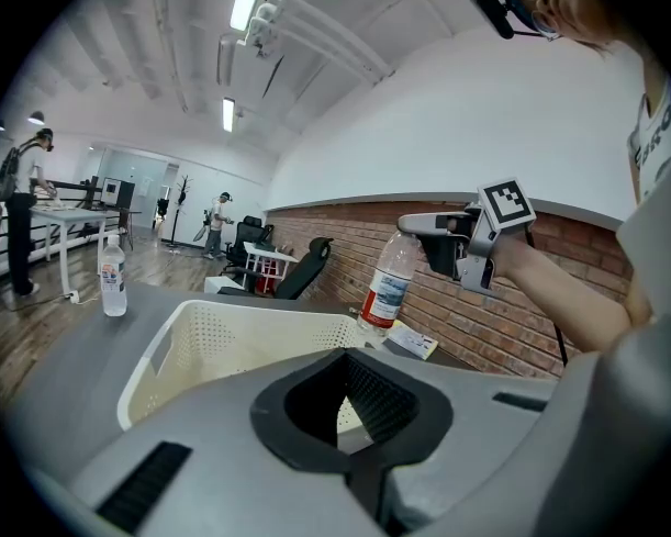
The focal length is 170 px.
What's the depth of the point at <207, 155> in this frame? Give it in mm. 3133 mm.
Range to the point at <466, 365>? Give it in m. 0.530 m.
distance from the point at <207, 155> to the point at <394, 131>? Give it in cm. 472.0 cm.
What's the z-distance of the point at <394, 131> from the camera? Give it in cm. 88.2 cm.
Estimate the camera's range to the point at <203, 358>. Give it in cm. 26.8 cm.
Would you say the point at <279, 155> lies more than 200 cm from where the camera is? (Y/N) Y.
